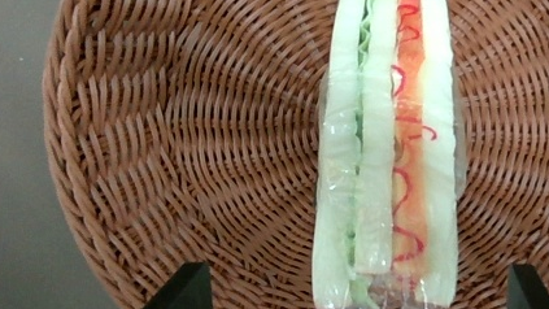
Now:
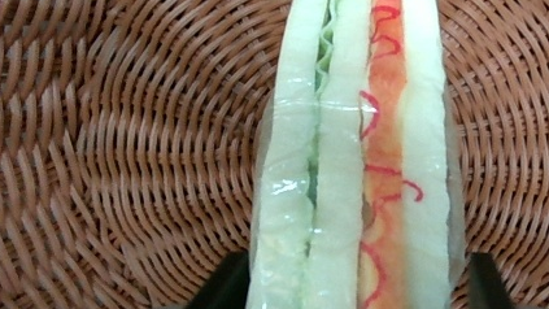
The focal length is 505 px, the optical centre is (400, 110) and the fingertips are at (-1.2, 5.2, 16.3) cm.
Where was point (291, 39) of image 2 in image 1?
[339, 29]
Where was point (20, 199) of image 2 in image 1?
[127, 154]
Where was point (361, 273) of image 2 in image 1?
[395, 185]
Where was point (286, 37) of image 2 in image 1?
[335, 27]
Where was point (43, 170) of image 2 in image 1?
[143, 133]
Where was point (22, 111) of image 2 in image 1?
[130, 86]
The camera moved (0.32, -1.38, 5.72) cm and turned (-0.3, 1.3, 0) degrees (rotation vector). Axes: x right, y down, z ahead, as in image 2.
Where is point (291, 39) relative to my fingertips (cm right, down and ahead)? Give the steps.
In image 1: (339, 29)
Lens distortion: small
With the camera's turn undone = (339, 29) rotated by (0.3, -1.3, 0) degrees = (327, 26)
Shift in x = 327 − 291 = 36 px
Pixels from centre = 327 − 400 = -73 px
Depth = (focal length × move right − pixels from centre × move ahead) / shift = (505 × 0.32 − (-73) × 5.72) / 36 = (161.6 − (-417.56)) / 36 = 579.16 / 36 = 16.1 cm
Right of the camera = (x − centre x) × depth / focal length = (291 − 400) × 16.1 / 505 = -3.5 cm
Down from the camera = (y − centre y) × depth / focal length = (39 − 110) × 16.1 / 505 = -2.3 cm
Offset = (right, down, depth) − fingertips = (-3.5, -2.3, 16.1) − (-1.2, 5.2, 16.3) = (-2.3, -7.5, -0.2) cm
Between the fingers? no
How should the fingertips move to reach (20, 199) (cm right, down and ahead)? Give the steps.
In image 1: (127, 154)
Lens distortion: small
With the camera's turn undone = (127, 154) rotated by (0.3, -1.3, 0) degrees = (112, 152)
Shift in x = 112 − 20 = 92 px
Pixels from centre = 112 − 400 = -288 px
Depth = (focal length × move right − pixels from centre × move ahead) / shift = (505 × 0.32 − (-288) × 5.72) / 92 = (161.6 − (-1647.36)) / 92 = 1808.96 / 92 = 19.7 cm
Right of the camera ≈ -15.0 cm
Down from the camera ≈ 3.5 cm
Offset = (right, down, depth) − fingertips = (-15.0, 3.5, 19.7) − (-1.2, 5.2, 16.3) = (-13.8, -1.7, 3.4) cm
Between the fingers? no
